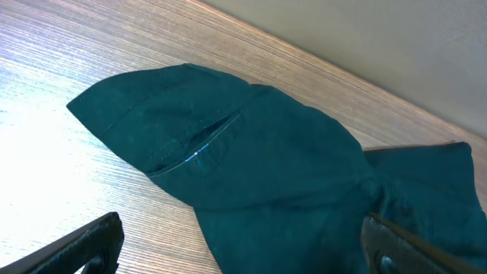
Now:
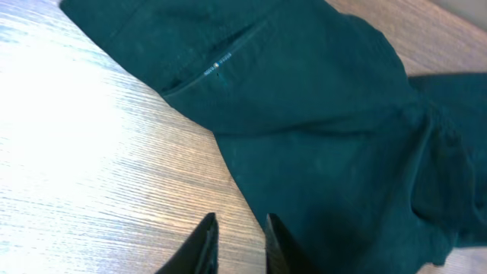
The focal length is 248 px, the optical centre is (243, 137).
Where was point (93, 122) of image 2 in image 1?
[81, 197]
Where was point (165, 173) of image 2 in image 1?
[145, 246]
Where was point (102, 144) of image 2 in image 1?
[86, 219]
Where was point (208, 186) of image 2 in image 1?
[185, 258]
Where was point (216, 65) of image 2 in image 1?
[195, 153]
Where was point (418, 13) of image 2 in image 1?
[371, 97]
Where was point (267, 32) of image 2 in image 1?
[240, 123]
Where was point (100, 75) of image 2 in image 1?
[92, 154]
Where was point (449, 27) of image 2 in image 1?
[397, 107]
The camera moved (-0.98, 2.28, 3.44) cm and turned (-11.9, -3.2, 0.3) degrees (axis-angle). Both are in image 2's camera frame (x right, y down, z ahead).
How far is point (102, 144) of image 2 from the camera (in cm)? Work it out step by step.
In image 1: (86, 219)
Lens distortion: small
Without the rotation = (86, 219) rotated by (11.9, 3.2, -0.3) degrees = (111, 164)
Shift in y = 164 - 144 = 20 px
Pixels from centre = 164 - 137 = 27 px
Depth = (focal length · move down - pixels from centre · move ahead) / shift = (248 · 2.28 - 27 · 3.44) / 20 = (565.44 - 92.88) / 20 = 472.56 / 20 = 23.6 cm
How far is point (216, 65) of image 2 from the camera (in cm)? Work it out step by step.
In image 1: (195, 153)
Lens distortion: small
Without the rotation = (195, 153) rotated by (11.9, 3.2, -0.3) degrees = (209, 102)
Shift in y = 102 - 65 = 37 px
Pixels from centre = 102 - 137 = -35 px
Depth = (focal length · move down - pixels from centre · move ahead) / shift = (248 · 2.28 - (-35) · 3.44) / 37 = (565.44 - (-120.4)) / 37 = 685.84 / 37 = 18.5 cm
